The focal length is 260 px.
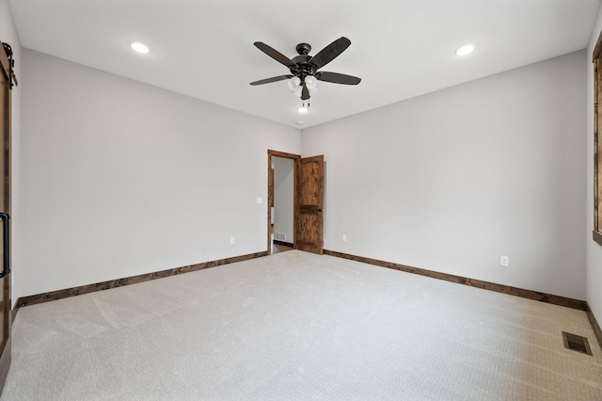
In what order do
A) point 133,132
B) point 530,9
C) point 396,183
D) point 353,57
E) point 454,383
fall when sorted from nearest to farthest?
point 454,383
point 530,9
point 353,57
point 133,132
point 396,183

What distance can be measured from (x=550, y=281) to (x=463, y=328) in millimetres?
1467

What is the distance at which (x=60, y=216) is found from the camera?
2969mm

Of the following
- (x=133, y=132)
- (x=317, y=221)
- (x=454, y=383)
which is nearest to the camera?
(x=454, y=383)

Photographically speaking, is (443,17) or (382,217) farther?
(382,217)

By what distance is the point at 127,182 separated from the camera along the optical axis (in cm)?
345

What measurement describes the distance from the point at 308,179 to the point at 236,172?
1.56 meters

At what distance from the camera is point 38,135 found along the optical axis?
2832 mm

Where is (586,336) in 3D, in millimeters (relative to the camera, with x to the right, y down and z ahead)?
(2348, 1118, 2168)

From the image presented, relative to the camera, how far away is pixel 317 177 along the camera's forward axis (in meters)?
5.34

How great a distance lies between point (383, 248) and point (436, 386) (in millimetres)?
2879

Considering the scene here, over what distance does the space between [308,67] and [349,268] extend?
300 centimetres

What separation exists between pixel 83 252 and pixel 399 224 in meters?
4.28

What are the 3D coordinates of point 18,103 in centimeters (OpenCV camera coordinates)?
(-280, -96, 261)

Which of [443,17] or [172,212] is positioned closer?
[443,17]

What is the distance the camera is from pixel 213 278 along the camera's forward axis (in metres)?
3.69

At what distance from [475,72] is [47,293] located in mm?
5504

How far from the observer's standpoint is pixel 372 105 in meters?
4.38

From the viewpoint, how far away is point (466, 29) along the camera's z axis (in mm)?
2371

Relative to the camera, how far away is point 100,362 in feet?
5.82

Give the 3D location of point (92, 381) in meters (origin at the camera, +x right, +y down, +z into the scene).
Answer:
(-1.26, 1.09, 1.59)

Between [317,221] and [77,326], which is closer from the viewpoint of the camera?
[77,326]

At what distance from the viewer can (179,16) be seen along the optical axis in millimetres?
2246
